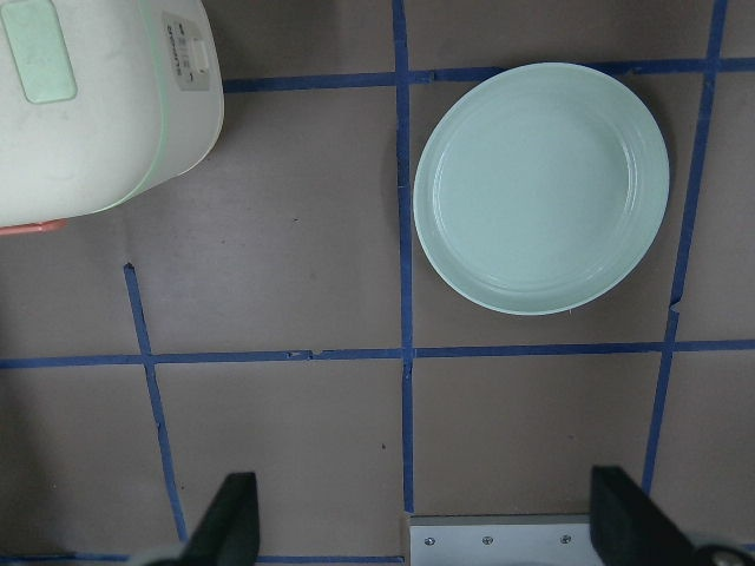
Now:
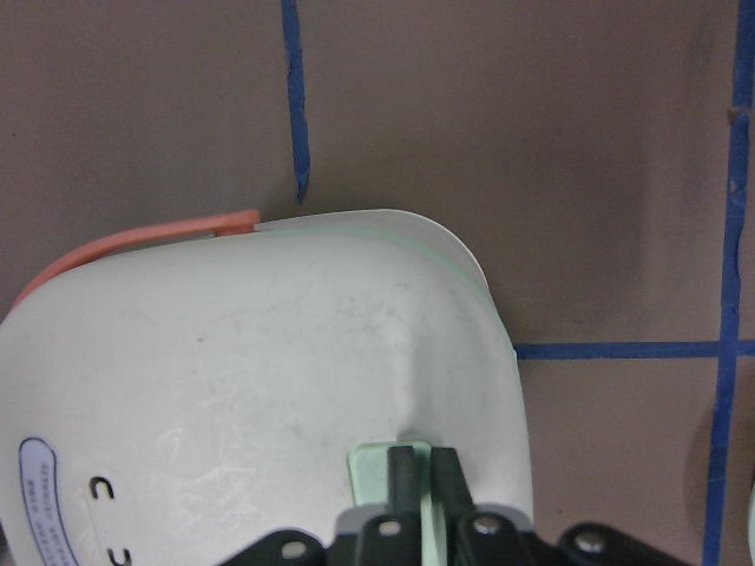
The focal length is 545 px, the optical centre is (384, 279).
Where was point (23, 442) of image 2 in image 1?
out of view
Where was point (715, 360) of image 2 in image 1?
[393, 88]
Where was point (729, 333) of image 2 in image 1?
[402, 64]
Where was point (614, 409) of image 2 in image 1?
[325, 131]
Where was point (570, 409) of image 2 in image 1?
[293, 132]
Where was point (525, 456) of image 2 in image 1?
[121, 24]
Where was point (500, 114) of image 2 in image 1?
out of view
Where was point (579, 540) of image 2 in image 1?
on the gripper
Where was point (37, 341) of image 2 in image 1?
out of view
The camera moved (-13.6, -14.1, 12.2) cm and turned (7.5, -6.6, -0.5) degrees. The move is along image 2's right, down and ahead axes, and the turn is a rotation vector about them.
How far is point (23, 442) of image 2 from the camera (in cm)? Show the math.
Same point in image 1: out of view, so can't triangulate
Depth by eye: about 17.3 cm
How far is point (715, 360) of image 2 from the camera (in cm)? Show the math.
Same point in image 1: (393, 88)
Lens distortion: small
Without the rotation = (393, 88) rotated by (-7.5, 6.6, 0.5) degrees = (456, 164)
Shift in x = 456 - 715 = -259 px
Pixels from centre = 456 - 384 = 72 px
Depth = (focal length * move right - pixels from centre * move ahead) / shift = (545 * (-13.6) - 72 * 12.2) / (-259) = (-7412 - 878.4) / (-259) = -8290.4 / (-259) = 32.0 cm
